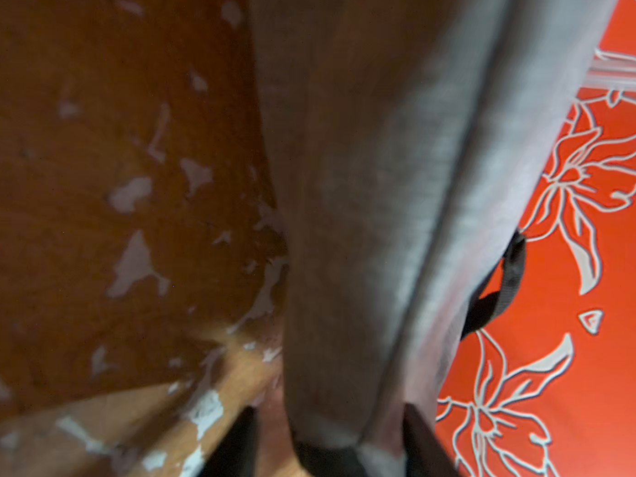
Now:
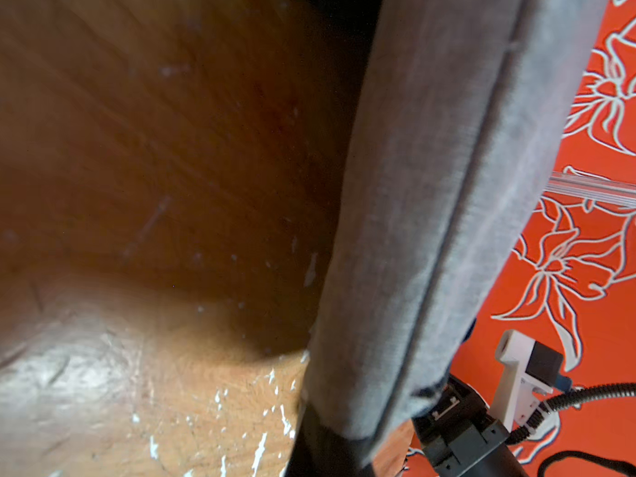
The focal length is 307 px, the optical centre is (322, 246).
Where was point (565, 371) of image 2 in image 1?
[580, 294]
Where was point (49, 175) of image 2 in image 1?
out of view
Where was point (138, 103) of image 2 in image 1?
out of view
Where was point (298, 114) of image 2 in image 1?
out of view
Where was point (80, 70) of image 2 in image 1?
out of view
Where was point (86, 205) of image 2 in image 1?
out of view
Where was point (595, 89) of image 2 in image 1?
out of view
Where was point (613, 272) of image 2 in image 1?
out of view
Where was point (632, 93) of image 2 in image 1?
out of view
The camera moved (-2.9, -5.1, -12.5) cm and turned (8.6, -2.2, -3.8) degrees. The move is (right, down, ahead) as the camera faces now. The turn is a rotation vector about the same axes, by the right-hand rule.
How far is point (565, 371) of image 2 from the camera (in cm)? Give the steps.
Match in image 1: (580, 294)
Lens distortion: small, but non-square pixels can throw off triangulation
Depth ≈ 64.5 cm
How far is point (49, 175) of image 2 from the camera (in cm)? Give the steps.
Match in image 1: out of view, so can't triangulate
Depth ≈ 7.2 cm
